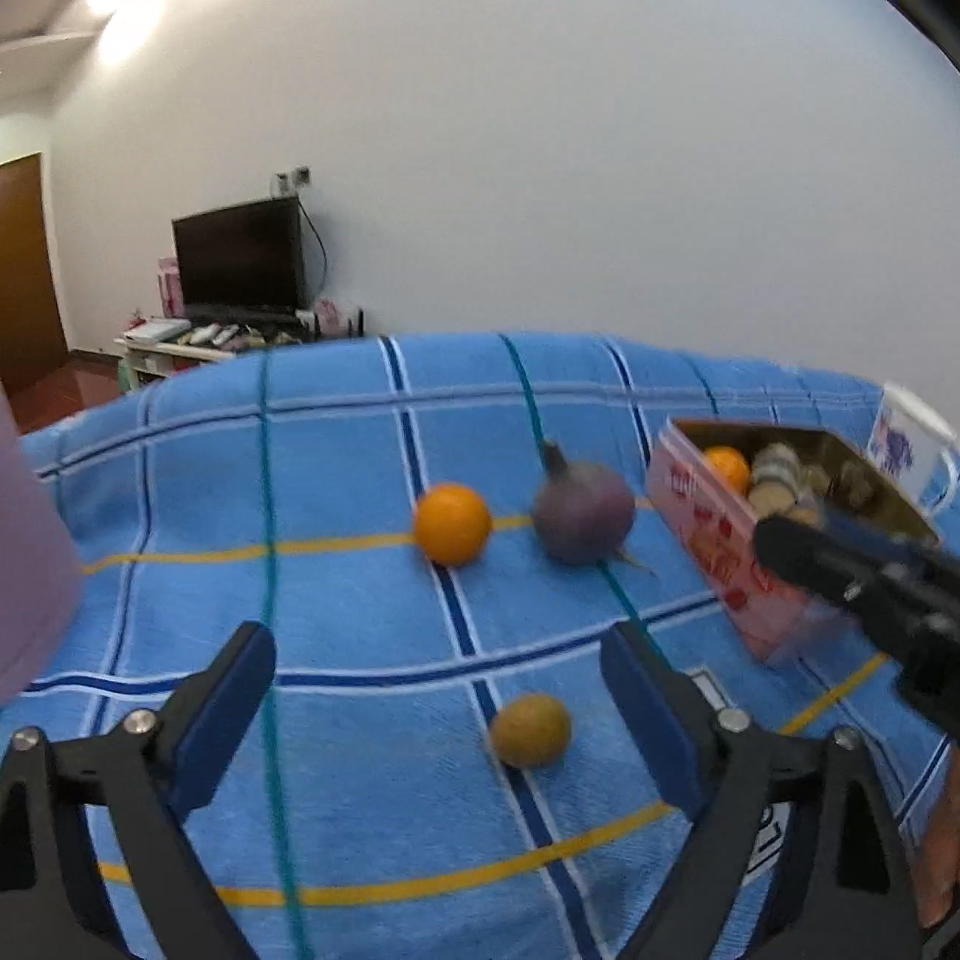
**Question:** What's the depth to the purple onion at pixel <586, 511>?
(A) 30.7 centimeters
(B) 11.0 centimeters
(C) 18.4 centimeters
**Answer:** (C) 18.4 centimeters

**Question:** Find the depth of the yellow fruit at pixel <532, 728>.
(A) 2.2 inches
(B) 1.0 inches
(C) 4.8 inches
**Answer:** (C) 4.8 inches

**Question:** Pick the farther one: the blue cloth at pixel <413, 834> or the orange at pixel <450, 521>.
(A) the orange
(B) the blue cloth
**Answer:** (A) the orange

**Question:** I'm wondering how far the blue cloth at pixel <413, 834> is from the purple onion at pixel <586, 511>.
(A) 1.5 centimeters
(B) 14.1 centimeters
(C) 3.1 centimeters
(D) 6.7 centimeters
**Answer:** (B) 14.1 centimeters

